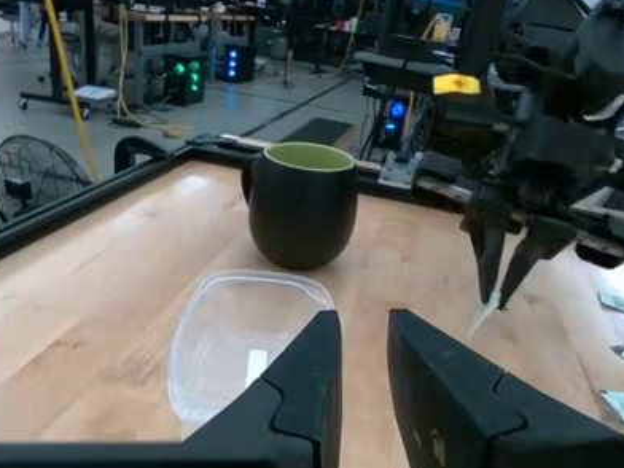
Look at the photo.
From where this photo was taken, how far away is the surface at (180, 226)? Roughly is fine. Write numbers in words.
Fifty-five centimetres.
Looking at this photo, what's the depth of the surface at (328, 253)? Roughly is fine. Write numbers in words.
Forty-nine centimetres.
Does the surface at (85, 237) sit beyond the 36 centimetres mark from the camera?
Yes.
